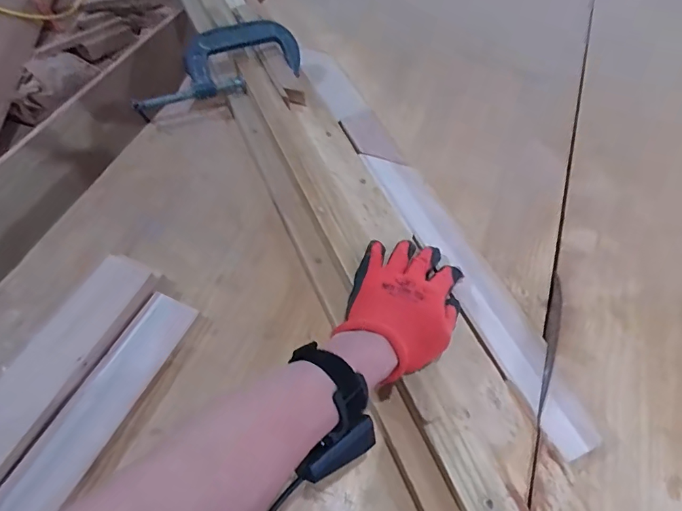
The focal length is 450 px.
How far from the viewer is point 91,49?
45.44 inches

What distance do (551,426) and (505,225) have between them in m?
0.254

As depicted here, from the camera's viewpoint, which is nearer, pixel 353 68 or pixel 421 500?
pixel 421 500

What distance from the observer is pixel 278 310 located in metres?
0.527

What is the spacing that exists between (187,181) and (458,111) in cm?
43.9

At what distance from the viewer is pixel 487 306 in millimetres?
511

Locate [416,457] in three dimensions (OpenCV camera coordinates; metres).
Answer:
(0.069, 0.187, 0.419)

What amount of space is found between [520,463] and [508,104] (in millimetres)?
567

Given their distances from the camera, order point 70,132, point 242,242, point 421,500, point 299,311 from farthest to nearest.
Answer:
point 70,132 > point 242,242 > point 299,311 > point 421,500

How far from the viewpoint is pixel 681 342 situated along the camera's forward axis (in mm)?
503

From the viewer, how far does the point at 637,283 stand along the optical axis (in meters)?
0.543

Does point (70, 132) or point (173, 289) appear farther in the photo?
point (70, 132)

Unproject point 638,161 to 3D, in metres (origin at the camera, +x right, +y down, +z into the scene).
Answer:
(0.431, -0.136, 0.656)

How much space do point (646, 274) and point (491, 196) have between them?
0.678 ft

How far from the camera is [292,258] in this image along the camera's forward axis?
553 millimetres

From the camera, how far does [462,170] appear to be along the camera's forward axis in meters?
0.645

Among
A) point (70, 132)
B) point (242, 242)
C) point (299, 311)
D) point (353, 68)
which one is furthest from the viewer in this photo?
point (70, 132)

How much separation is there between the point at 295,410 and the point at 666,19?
3.452 feet

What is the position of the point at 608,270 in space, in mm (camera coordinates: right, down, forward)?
(327, 18, 554)

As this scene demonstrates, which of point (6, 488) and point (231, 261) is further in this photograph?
point (231, 261)

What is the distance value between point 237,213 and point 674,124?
2.108 ft

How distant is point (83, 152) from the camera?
0.976 metres

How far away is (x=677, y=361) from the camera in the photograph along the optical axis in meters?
0.492
